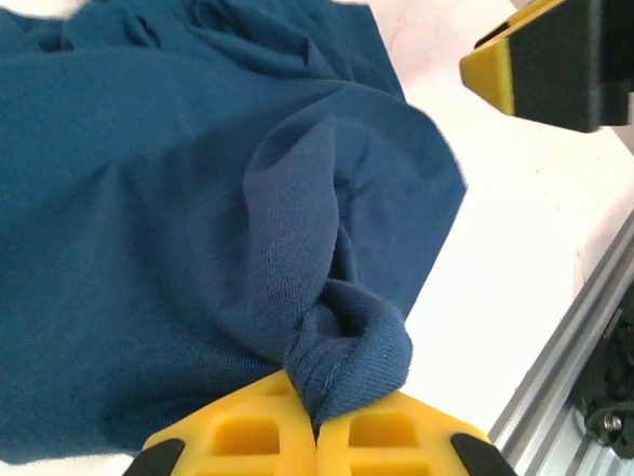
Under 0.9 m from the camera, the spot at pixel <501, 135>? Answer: yep
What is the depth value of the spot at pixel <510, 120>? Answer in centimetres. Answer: ~45.3 cm
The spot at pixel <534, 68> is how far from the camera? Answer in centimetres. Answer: ~18.1 cm
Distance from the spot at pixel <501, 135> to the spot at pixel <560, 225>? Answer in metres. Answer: ~0.108 m
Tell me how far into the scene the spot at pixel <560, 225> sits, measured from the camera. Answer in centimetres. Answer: ~42.8 cm
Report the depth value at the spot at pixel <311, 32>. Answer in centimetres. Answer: ~33.8 cm
